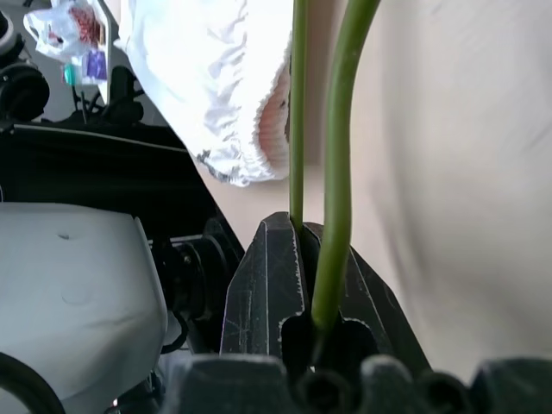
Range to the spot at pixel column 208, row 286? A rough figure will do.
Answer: Approximately 0.35 meters
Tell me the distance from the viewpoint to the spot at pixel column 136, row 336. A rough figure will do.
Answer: Approximately 0.29 meters
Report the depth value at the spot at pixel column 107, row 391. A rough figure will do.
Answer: Approximately 0.28 meters
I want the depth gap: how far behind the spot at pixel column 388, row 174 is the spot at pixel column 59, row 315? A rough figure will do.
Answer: Approximately 0.14 meters
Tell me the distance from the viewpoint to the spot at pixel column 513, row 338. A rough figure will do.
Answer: Approximately 0.10 meters
